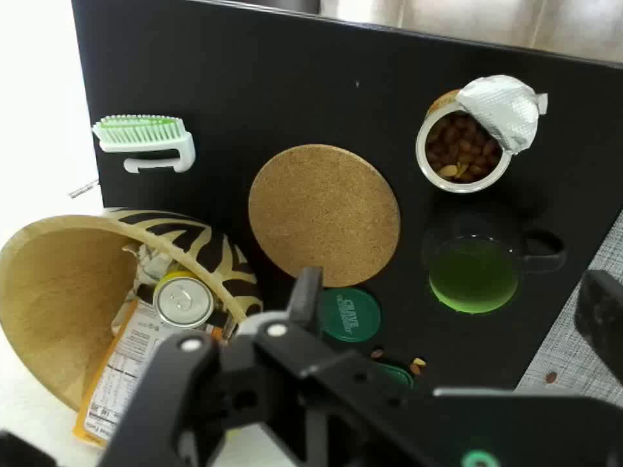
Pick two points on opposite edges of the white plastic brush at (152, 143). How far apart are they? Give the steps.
True size ≈ 10.4 cm
Opposite edges: (99, 143), (193, 143)
Size in pixels = 193 − 99 = 94 px
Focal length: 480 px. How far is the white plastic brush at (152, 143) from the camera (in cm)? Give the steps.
Distance = focal length × true size / size in pixels = 480 × 10.4 / 94 = 53.1 cm
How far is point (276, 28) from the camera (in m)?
0.47
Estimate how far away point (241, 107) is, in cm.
51.3
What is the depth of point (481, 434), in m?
0.08
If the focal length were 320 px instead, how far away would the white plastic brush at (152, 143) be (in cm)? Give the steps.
Distance = focal length × true size / size in pixels = 320 × 10.4 / 94 = 35.4 cm
